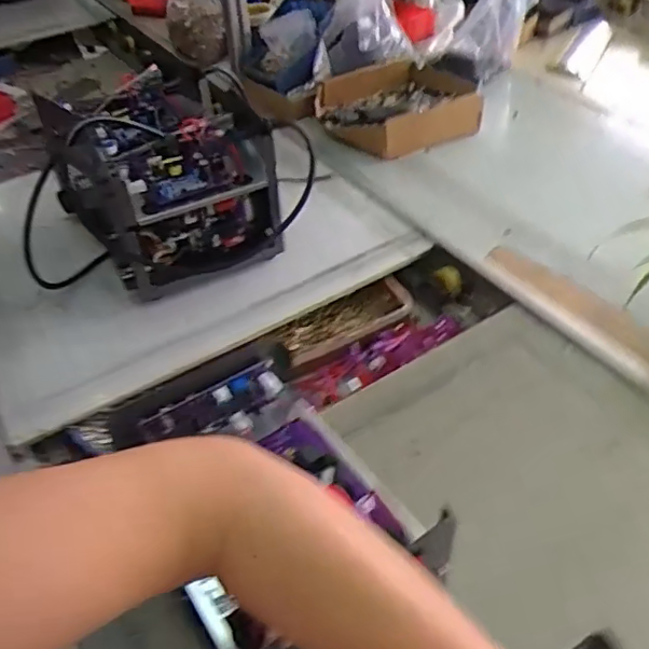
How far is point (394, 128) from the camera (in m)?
1.143
